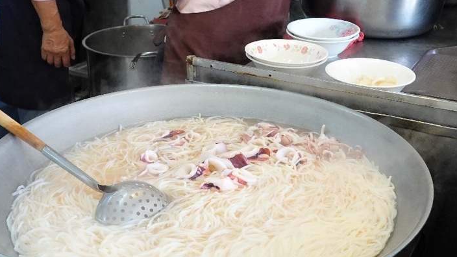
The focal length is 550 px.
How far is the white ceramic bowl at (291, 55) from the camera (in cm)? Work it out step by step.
Edges: (245, 52), (327, 54)
Physical size ≈ 31.6 cm
Apparent size = √((327 - 245)² + (54 - 52)²) = 82 px
Distance from the camera = focal length × physical size / apparent size = 550 × 31.6 / 82 = 212.0 cm
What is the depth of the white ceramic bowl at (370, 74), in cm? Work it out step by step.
Edges: (327, 64), (414, 80)
Physical size ≈ 31.1 cm
Apparent size = √((414 - 327)² + (80 - 64)²) = 88 px
Distance from the camera = focal length × physical size / apparent size = 550 × 31.1 / 88 = 194.4 cm
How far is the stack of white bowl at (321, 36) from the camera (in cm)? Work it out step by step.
Edges: (285, 30), (362, 39)
Physical size ≈ 33.0 cm
Apparent size = √((362 - 285)² + (39 - 30)²) = 78 px
Distance from the camera = focal length × physical size / apparent size = 550 × 33.0 / 78 = 232.7 cm
